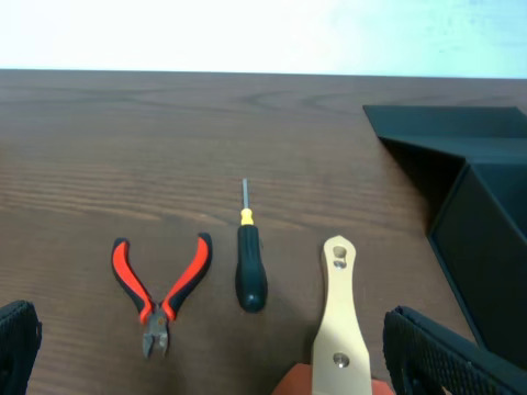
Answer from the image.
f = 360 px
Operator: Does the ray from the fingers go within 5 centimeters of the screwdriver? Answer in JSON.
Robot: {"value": false}
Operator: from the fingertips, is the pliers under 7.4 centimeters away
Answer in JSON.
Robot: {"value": false}
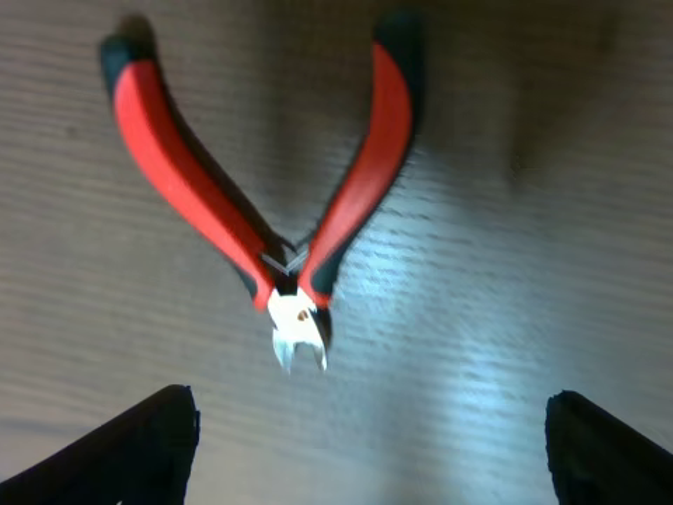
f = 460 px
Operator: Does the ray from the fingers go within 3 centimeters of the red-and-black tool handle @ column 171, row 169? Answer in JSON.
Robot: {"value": false}
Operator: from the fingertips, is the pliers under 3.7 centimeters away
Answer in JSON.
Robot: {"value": false}
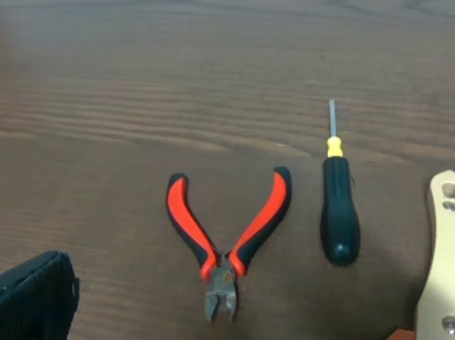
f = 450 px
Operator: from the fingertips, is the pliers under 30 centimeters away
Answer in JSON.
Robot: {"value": true}
